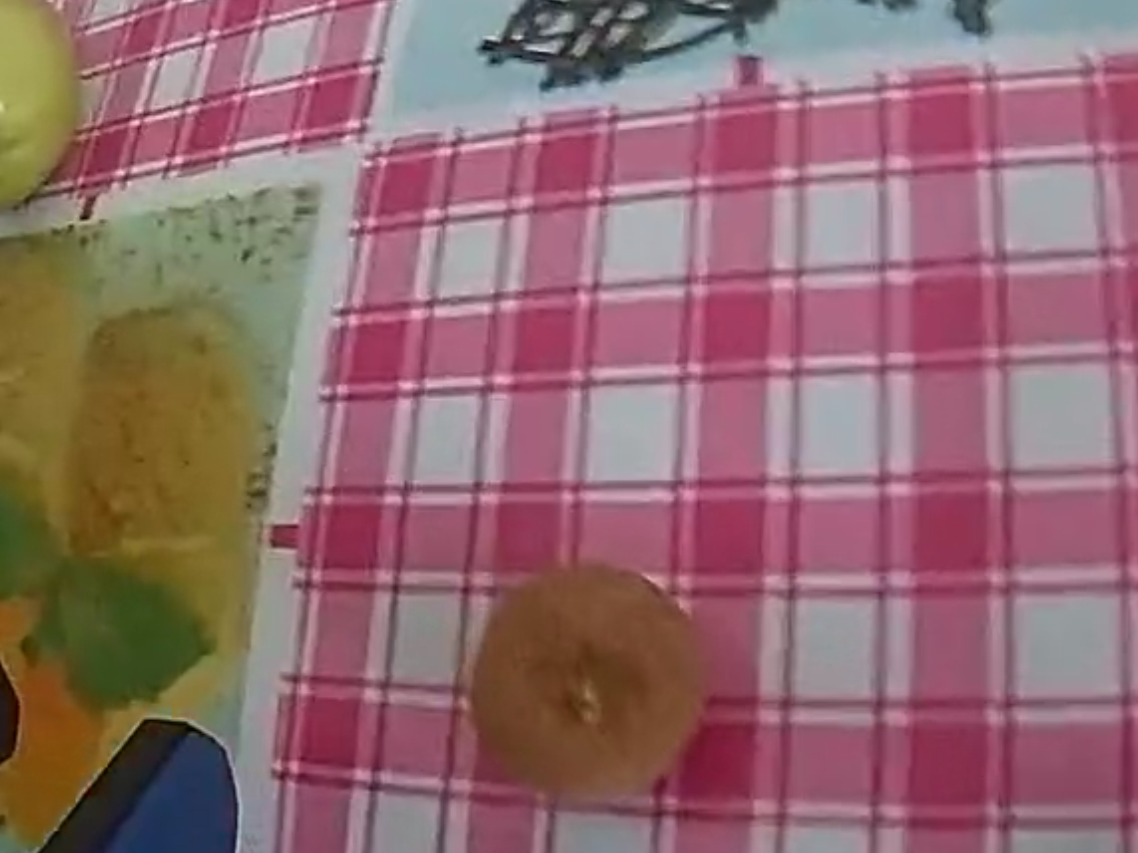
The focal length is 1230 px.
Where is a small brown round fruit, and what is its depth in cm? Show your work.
Pixel: (584, 682)
Edges: (558, 797), (615, 568)
Size in pixels = sqrt((615 - 558)**2 + (797 - 568)**2) = 236 px
Actual size ~ 2.5 cm
Depth = focal length * actual size / size in pixels = 1230 * 2.5 / 236 = 13.0 cm
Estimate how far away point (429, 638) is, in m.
0.151
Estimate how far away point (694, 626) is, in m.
0.130
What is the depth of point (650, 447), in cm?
15.1
